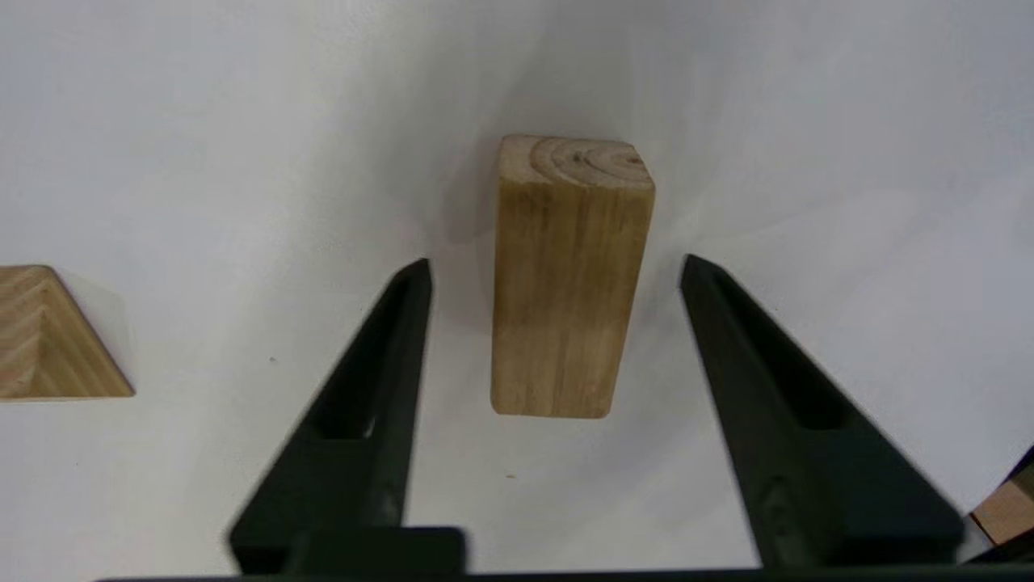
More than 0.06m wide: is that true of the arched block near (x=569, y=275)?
No.
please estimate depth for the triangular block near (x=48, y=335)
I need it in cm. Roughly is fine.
14
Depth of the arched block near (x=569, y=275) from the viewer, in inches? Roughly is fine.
4
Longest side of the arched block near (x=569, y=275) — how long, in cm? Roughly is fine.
6
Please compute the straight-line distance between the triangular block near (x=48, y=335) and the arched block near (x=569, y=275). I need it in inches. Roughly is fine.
5
